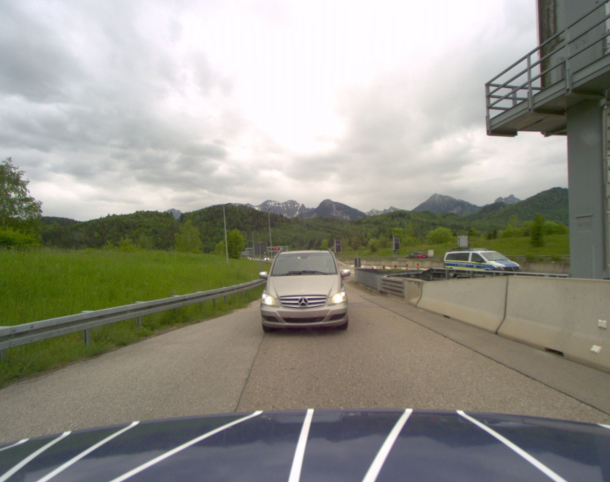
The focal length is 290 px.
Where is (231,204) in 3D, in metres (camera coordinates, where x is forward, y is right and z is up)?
(27.70, -6.80, 3.28)

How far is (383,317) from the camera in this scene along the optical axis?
26.5 feet

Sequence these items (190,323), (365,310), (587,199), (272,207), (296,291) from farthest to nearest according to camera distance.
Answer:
(272,207) → (365,310) → (190,323) → (587,199) → (296,291)

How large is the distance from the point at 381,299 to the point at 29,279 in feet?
38.1

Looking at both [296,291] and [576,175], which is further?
[576,175]

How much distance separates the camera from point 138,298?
31.4 ft

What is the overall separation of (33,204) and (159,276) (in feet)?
102

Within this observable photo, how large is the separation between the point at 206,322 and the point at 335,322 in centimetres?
448

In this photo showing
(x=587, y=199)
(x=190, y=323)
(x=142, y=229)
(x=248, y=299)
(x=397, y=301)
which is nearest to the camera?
(x=587, y=199)

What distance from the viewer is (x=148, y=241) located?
38.5m

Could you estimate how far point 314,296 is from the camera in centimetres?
592

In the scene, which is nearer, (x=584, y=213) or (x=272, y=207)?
(x=584, y=213)

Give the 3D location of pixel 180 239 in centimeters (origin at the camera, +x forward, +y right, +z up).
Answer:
(6164, -2571, 23)

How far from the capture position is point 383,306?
1013cm

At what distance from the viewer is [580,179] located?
6520 millimetres

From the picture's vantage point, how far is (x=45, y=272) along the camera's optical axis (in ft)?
31.7

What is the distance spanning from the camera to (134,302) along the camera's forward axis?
9.25 metres

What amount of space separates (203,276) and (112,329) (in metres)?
10.6

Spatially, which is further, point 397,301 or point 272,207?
point 272,207

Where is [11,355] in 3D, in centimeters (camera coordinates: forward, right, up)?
(400, -404, -159)

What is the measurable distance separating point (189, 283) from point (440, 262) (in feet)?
89.6

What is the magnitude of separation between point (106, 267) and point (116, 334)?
319 inches

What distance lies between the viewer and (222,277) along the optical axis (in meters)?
17.6
